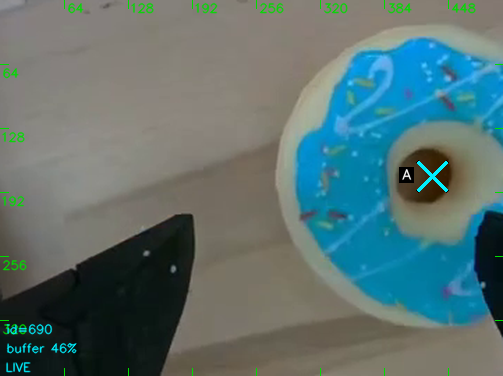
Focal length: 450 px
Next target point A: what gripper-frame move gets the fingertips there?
3.1 cm right, 0.4 cm up, 2.9 cm forward
